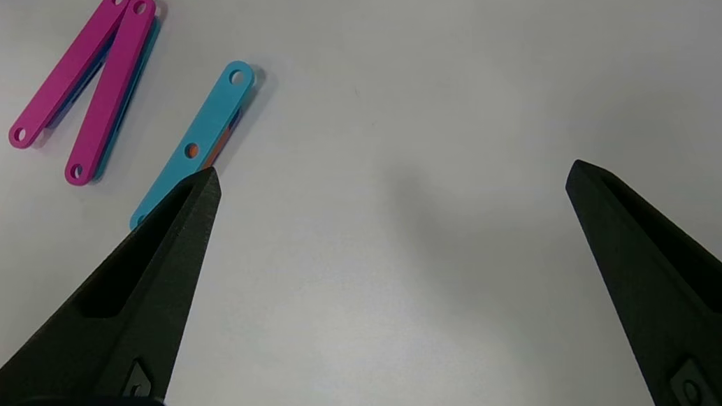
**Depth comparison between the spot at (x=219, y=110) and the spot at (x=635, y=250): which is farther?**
The spot at (x=219, y=110).

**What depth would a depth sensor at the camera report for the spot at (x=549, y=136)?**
226 mm.

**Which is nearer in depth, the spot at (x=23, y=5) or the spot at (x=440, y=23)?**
The spot at (x=440, y=23).

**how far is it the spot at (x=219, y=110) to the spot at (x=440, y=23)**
134 mm.

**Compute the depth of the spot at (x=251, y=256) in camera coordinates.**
255 mm.

